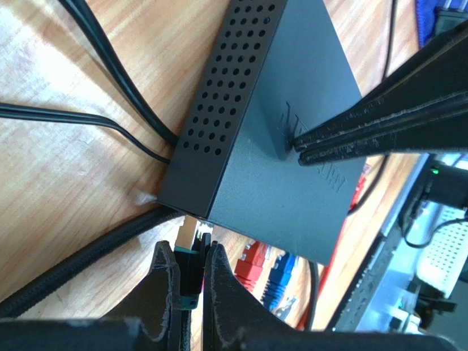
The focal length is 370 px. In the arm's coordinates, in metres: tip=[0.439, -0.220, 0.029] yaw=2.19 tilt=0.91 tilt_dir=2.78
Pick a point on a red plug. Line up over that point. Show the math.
Red plug: at (249, 266)
Going straight down, the gripper lands at: (163, 239)
Gap right in the image ≈ 0.038 m
Gap up in the image ≈ -0.022 m
Image right, in the arm's axes = (cos(yaw), sin(yaw)) = (cos(2.19), sin(2.19)) = (-0.580, 0.814)
Image up, in the arm's axes = (-sin(yaw), cos(yaw)) = (-0.814, -0.580)
Move = gap right × image right + gap up × image up = 0.038 × (-0.580, 0.814) + (-0.022) × (-0.814, -0.580) = (-0.004, 0.044) m
Target = tip + move = (0.439, -0.220) + (-0.004, 0.044) = (0.435, -0.176) m
Length of the move = √((-0.004)² + 0.044²) = 0.044 m
Lined up already (within 0.02 m)? 0.044 ≥ 0.02, so no
